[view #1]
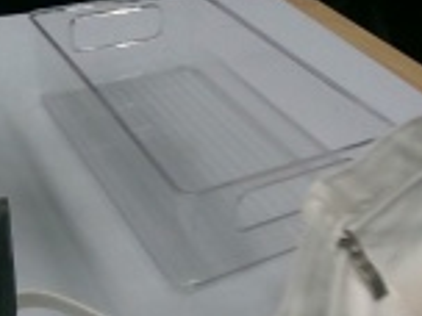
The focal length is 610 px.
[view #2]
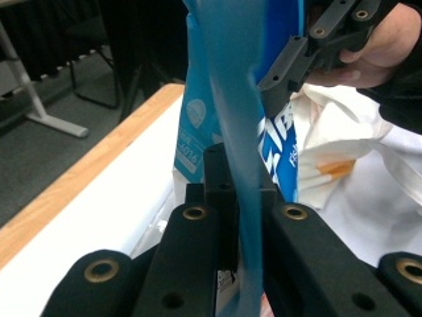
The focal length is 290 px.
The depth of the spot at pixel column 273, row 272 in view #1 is 37 centimetres.
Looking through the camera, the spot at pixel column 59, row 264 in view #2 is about 35 centimetres away.
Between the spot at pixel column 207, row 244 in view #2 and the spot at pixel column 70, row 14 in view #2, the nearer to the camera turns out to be the spot at pixel column 207, row 244 in view #2.
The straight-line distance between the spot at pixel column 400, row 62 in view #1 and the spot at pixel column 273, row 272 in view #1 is 39 centimetres.
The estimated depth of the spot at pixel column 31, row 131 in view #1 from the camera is 48 centimetres.
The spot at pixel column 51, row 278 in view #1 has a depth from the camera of 36 centimetres.
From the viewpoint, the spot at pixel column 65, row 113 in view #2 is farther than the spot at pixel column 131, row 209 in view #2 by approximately 139 centimetres.
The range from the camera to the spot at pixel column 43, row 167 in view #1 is 45 centimetres.
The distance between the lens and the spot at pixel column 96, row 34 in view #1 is 53 centimetres.
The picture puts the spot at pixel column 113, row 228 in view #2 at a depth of 39 centimetres.
